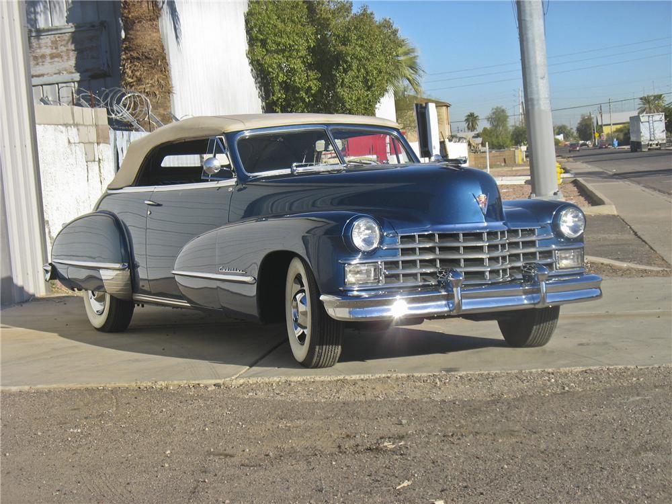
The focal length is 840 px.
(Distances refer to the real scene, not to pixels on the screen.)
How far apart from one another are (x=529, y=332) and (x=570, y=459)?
2.23m

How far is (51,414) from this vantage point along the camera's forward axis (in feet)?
15.1

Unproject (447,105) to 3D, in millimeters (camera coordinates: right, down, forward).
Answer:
(10310, -13612, 77938)

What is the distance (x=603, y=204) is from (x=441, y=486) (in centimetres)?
1634

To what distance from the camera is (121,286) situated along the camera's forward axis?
674 centimetres

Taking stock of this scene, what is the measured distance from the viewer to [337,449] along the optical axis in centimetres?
373

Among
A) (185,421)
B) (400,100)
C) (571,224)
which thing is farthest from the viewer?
(400,100)

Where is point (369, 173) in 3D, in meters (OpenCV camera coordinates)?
(0.21, -0.49, 5.24)

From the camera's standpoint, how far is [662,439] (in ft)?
12.1

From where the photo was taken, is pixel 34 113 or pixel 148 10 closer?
pixel 34 113

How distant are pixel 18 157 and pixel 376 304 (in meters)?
6.20

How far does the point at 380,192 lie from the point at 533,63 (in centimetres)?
602

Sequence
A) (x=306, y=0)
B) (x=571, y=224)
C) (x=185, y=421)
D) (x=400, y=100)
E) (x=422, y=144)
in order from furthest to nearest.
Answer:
(x=400, y=100) → (x=306, y=0) → (x=422, y=144) → (x=571, y=224) → (x=185, y=421)

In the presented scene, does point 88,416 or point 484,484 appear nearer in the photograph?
point 484,484

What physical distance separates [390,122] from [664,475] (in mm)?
4203

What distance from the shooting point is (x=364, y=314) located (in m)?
4.60

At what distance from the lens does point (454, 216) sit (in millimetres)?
4891

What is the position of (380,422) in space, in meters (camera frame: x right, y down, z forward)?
(0.22, 0.83, 4.09)

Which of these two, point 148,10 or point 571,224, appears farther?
point 148,10

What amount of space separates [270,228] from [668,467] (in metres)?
2.77

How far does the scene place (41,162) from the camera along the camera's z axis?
10805mm

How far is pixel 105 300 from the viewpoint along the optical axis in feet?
23.7

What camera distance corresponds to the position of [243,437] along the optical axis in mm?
3984
